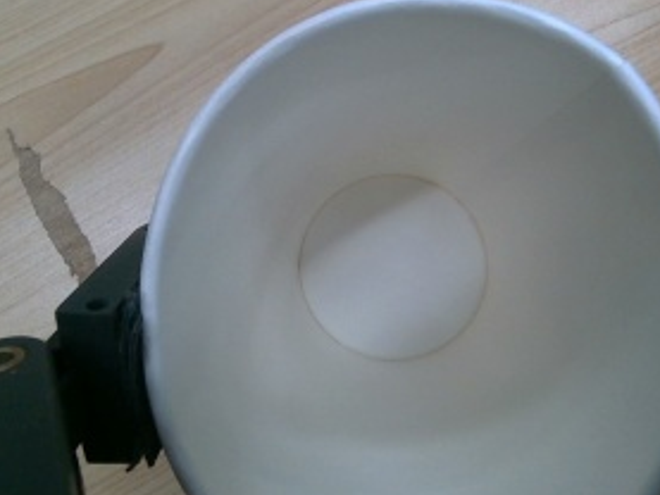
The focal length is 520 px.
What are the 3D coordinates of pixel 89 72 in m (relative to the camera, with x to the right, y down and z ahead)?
(-0.073, -0.054, 0.157)

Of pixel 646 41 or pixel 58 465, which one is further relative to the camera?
pixel 646 41

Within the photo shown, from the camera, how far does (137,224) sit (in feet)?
0.50

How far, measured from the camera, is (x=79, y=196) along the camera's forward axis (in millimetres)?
153

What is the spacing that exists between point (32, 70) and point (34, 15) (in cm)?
1.8

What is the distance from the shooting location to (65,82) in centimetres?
15.6

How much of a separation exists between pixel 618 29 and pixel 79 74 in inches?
6.78

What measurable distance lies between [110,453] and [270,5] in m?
0.14

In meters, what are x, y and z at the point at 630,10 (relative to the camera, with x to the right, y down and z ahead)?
(0.099, -0.078, 0.167)

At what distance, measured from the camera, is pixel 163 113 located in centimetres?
15.7

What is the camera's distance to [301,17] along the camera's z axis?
6.38 inches

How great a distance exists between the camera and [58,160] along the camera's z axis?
0.15 metres

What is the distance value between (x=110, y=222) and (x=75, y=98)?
0.04 meters

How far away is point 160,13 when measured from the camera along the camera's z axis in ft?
0.52

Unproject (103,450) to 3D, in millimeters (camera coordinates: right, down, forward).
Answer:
(-32, 29, 74)

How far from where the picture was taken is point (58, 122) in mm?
155

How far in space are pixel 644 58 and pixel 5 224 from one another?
8.12 inches

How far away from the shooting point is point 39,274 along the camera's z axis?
151 millimetres

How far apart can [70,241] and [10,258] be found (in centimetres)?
1.8
